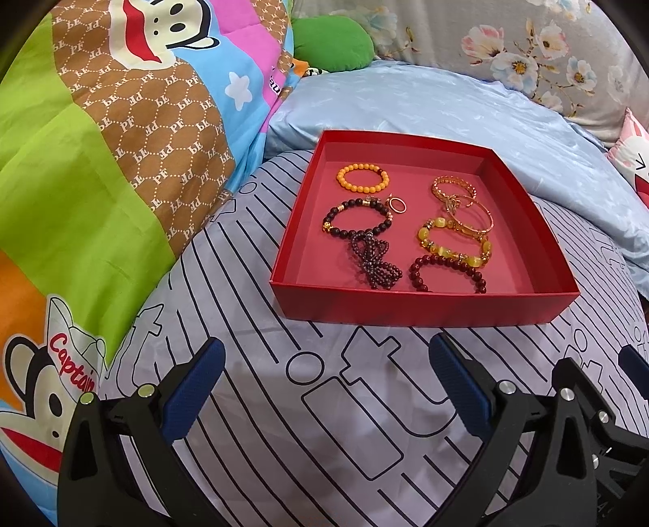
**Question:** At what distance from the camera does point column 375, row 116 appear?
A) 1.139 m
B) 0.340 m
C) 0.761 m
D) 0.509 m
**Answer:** B

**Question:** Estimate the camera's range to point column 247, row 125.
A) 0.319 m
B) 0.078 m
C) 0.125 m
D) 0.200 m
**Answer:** A

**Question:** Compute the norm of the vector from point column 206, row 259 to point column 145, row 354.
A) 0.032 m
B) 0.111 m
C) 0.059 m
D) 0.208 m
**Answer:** B

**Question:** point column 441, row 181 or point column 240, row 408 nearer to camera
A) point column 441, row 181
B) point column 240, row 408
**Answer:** B

